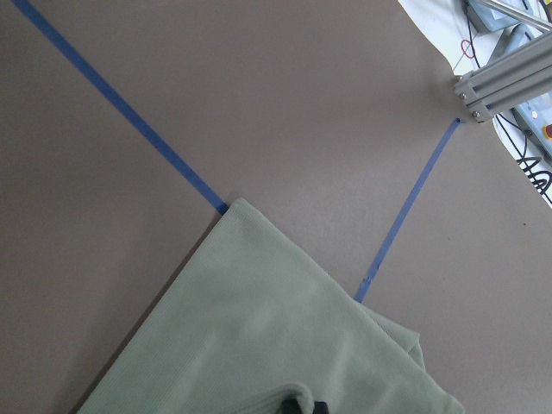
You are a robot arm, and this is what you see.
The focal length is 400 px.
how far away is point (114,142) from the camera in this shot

31.5 cm

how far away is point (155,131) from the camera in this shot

33.5 cm

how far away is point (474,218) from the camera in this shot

52.7 cm

